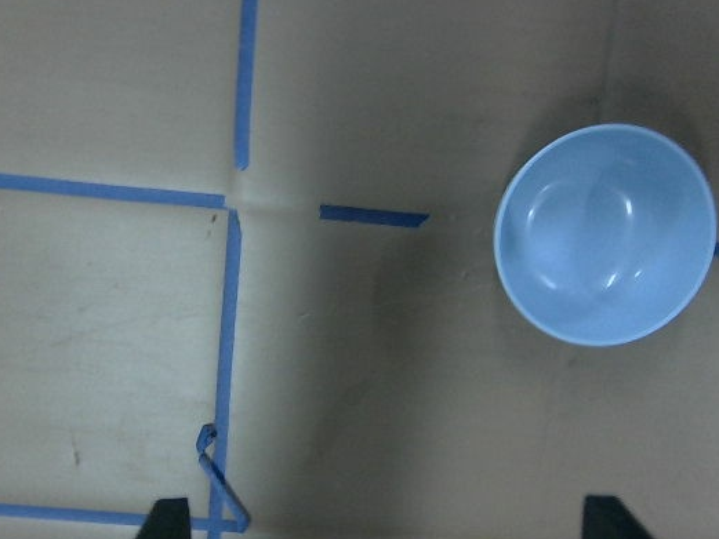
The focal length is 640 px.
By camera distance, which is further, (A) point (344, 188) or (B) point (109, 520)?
(B) point (109, 520)

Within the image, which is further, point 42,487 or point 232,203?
point 42,487

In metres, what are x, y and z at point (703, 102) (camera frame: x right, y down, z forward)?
(0.231, -0.113, 0.436)

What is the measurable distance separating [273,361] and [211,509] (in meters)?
0.12

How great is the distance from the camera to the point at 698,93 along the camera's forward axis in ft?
1.42

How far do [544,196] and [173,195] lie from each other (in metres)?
0.25

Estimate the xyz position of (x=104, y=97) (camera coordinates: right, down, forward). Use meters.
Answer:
(-0.167, -0.113, 0.413)

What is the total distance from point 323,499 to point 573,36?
36.7 centimetres

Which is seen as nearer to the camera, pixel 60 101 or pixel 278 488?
pixel 60 101

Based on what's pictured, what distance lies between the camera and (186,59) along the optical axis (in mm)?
411

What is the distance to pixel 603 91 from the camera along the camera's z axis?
0.43 metres

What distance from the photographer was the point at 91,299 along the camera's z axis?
43.5 centimetres

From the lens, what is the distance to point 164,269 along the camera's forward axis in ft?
1.43

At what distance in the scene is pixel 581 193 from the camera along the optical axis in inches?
17.11

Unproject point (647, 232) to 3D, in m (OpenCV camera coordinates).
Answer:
(0.193, -0.025, 0.434)

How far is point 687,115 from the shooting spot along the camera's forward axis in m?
0.44

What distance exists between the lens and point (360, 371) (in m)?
0.46

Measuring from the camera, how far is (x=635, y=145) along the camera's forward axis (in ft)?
1.30

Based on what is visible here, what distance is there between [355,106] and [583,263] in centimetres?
18.9

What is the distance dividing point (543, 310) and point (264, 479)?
9.15 inches

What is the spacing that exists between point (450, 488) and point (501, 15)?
33.3 centimetres
